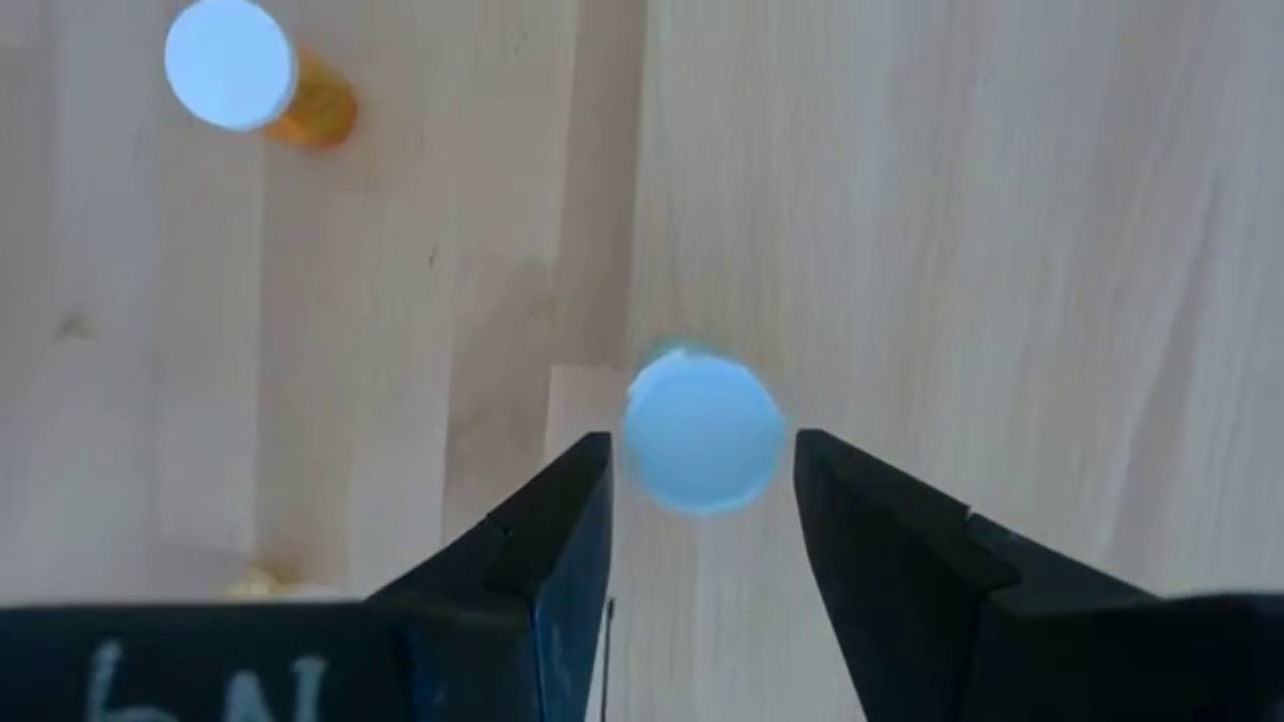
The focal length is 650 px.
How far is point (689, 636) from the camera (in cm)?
17.5
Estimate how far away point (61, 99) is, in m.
0.297
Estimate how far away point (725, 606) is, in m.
0.175
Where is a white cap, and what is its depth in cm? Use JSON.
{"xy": [229, 53], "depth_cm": 23.5}
